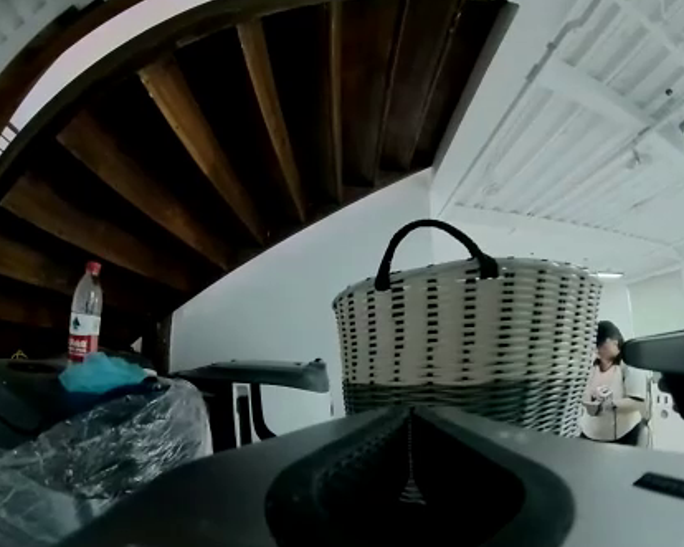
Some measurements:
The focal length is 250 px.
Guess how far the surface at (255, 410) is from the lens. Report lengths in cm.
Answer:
~94 cm
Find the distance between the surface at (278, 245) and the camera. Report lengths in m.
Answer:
~1.68 m
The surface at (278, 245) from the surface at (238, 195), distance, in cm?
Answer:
~50 cm
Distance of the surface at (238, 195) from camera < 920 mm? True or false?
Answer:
false
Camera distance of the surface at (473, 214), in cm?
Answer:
~243 cm
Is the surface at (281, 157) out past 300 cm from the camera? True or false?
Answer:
false
